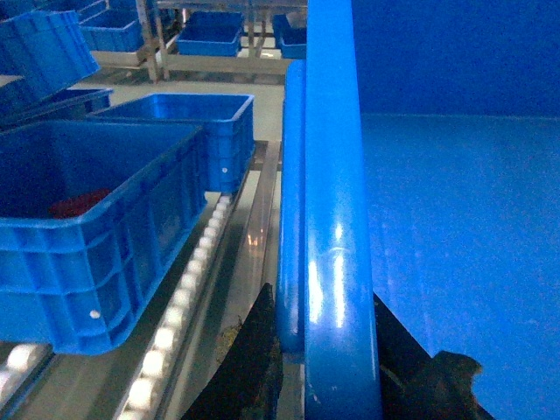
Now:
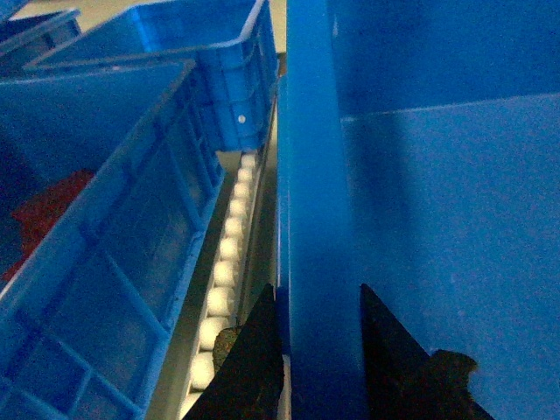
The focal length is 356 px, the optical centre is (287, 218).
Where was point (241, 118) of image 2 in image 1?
[224, 169]
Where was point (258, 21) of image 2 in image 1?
[244, 114]
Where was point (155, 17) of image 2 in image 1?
[169, 103]
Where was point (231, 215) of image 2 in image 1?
[209, 226]
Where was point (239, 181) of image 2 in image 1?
[216, 209]
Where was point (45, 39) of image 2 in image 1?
[86, 105]
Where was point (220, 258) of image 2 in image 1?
[197, 249]
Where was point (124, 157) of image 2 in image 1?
[162, 161]
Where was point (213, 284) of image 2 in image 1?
[192, 261]
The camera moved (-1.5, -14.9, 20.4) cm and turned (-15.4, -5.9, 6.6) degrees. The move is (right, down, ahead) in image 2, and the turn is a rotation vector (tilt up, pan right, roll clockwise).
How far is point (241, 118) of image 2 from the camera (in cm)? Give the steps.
Same point in image 1: (224, 169)
Lens distortion: small
Without the rotation = (224, 169) rotated by (15.4, 5.9, -6.6) degrees = (247, 73)
Disparity in y = 73 - 118 = -45 px
Pixels from centre = 73 - 218 = -145 px
Depth = (focal length × move down - pixels from centre × move ahead) / disparity = (356 × (-14.9) - (-145) × 20.4) / (-45) = (-5304.4 - (-2958)) / (-45) = -2346.4 / (-45) = 52.1 cm
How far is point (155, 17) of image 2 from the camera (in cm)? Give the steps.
Same point in image 1: (169, 103)
Lens distortion: small
Without the rotation = (169, 103) rotated by (15.4, 5.9, -6.6) degrees = (177, 5)
Disparity in x = 177 - 155 = 22 px
Pixels from centre = 177 - 287 = -110 px
Depth = (focal length × move right - pixels from centre × move ahead) / disparity = (356 × (-1.5) - (-110) × 20.4) / 22 = (-534 - (-2244)) / 22 = 1710 / 22 = 77.7 cm
